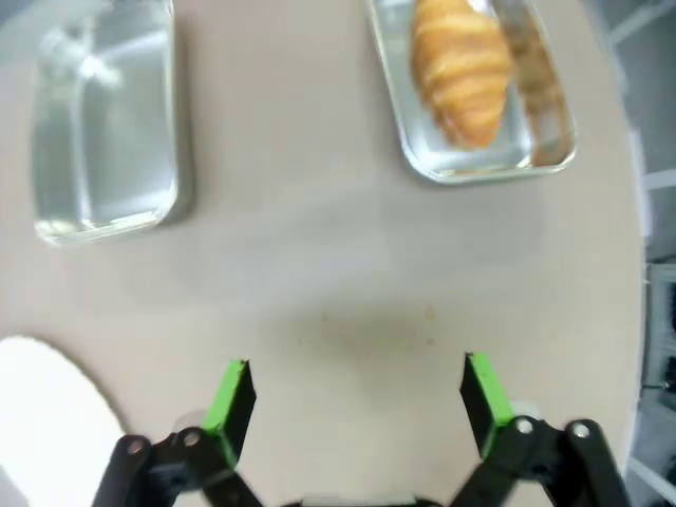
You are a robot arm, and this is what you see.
how far is the plate near [37, 413] from the spot at [286, 323] in real life
Answer: My estimate is 0.283 m.
What's the spatial distance between the spot at [415, 302] and the spot at [16, 161]?
Answer: Straight line: 0.393 m.
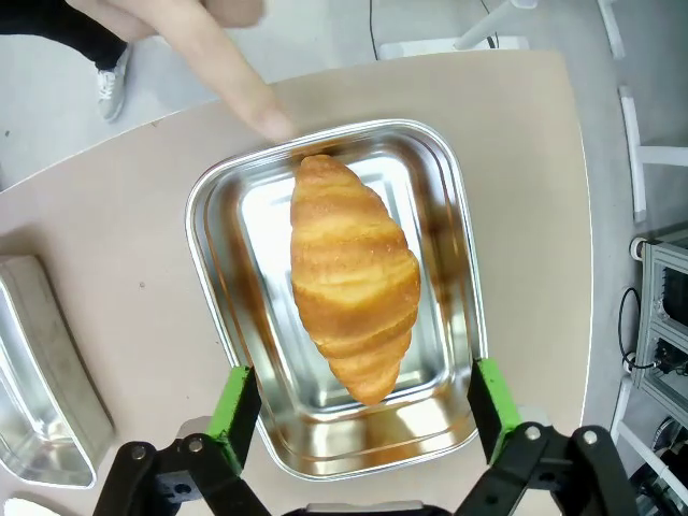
how far is the bread near [353, 289] from the spot at [648, 449] in real life
Answer: My estimate is 1.710 m.
What's the spatial distance between the spot at [639, 385] and the spot at [111, 65]?
Answer: Straight line: 2.069 m.
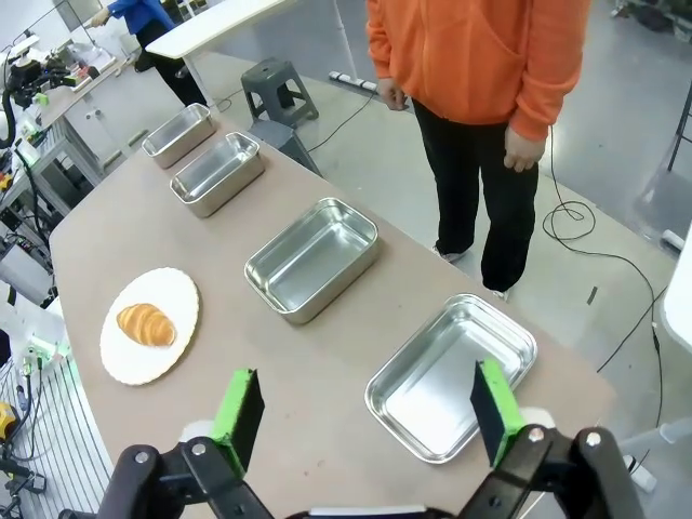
how far is the spot at [641, 333] from the croissant near [147, 323] in real life
Answer: My estimate is 1.543 m.
What's the spatial distance between the spot at [121, 476] and the spot at [516, 230]?
Answer: Straight line: 1.172 m.
